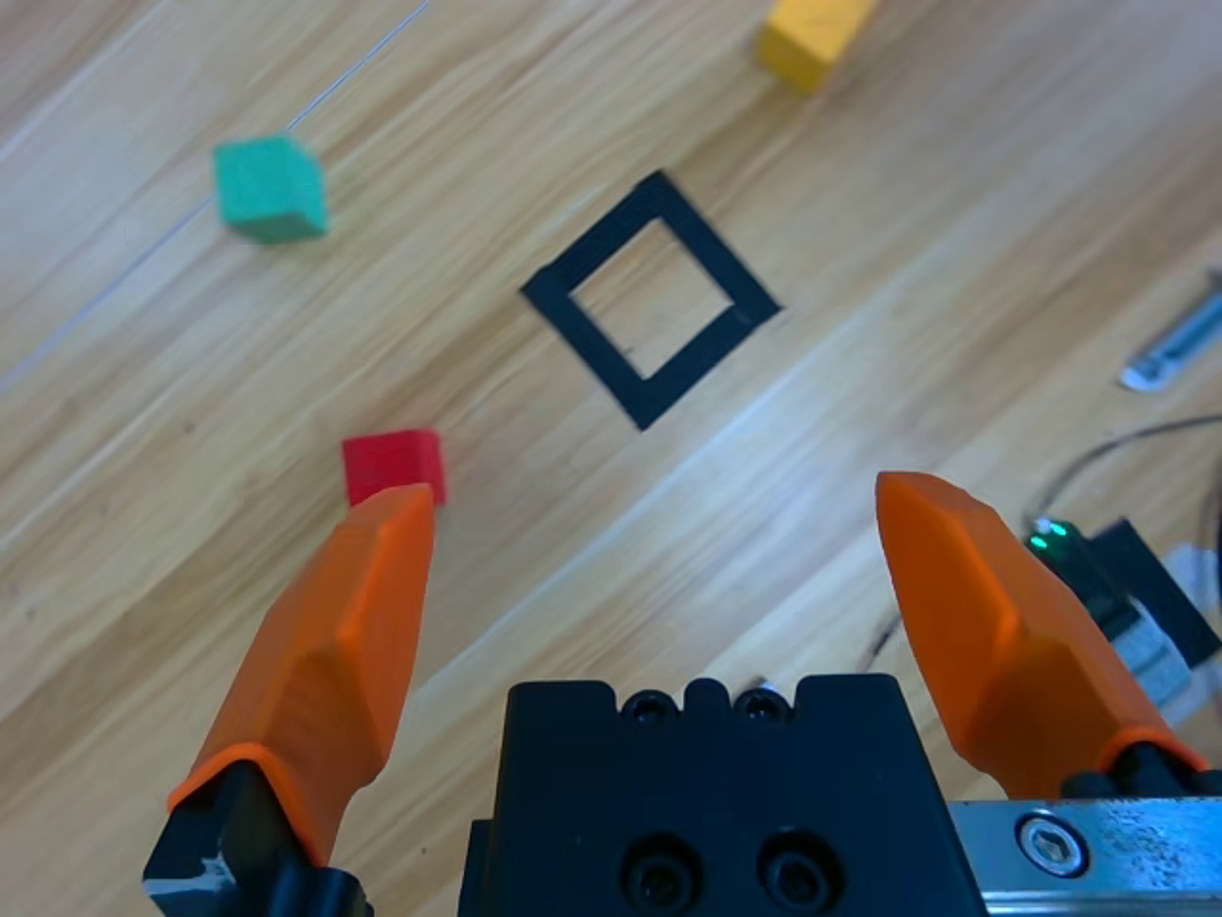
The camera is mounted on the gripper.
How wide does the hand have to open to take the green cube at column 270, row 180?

0.051 metres.

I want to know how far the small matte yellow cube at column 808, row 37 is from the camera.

0.359 metres.

